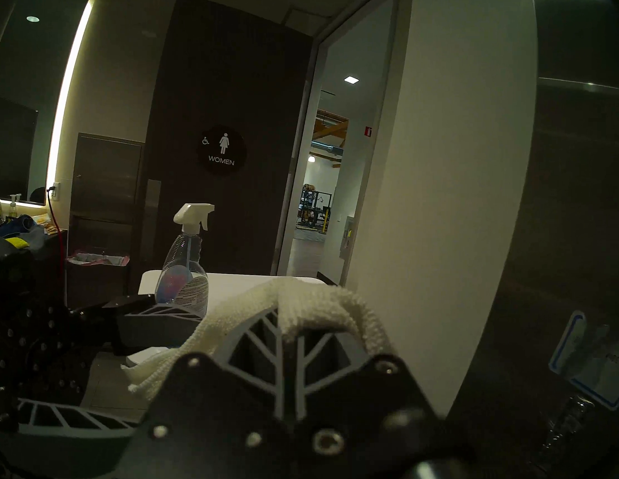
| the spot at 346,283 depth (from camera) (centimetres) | 108.7 |
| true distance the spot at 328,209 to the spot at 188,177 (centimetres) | 326.0 |
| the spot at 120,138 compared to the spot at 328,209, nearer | spot at 120,138 |
